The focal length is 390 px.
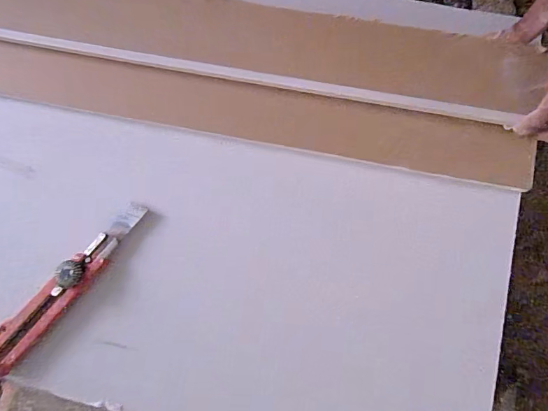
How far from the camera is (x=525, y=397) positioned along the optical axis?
0.336m

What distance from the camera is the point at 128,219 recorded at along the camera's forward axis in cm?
33.6

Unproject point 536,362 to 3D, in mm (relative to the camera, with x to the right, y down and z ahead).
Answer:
(229, 136, 346)

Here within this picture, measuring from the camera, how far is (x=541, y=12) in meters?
0.293

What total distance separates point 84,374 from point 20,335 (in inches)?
2.38

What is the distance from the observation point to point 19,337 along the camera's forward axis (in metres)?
0.327

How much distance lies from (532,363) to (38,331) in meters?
0.420

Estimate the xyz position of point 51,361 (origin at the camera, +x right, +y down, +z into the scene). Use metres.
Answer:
(-0.181, 0.126, 0.329)

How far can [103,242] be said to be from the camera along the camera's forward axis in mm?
333

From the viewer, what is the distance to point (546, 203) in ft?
1.204

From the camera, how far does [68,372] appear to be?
33.0 cm

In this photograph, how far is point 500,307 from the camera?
0.316 metres

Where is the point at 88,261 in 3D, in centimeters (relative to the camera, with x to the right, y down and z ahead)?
(-15.4, 4.6, 33.1)

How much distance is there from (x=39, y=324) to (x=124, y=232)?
99mm

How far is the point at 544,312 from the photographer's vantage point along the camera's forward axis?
0.356 metres
